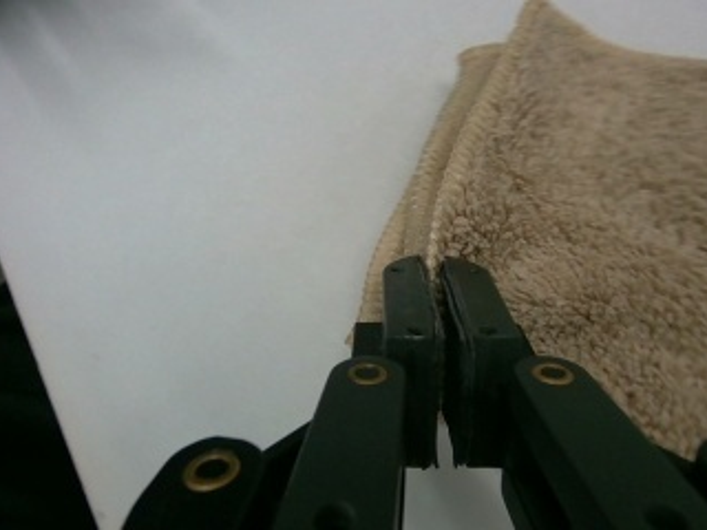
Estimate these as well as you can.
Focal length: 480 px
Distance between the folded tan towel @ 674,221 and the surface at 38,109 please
approx. 0.232 m

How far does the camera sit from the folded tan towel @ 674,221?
approx. 0.106 m

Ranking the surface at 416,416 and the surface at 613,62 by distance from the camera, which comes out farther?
the surface at 613,62

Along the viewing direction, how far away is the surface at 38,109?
approx. 0.205 m

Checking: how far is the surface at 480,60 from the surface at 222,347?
approx. 0.130 m

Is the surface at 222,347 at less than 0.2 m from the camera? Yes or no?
yes

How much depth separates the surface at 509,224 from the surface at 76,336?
approx. 0.035 m

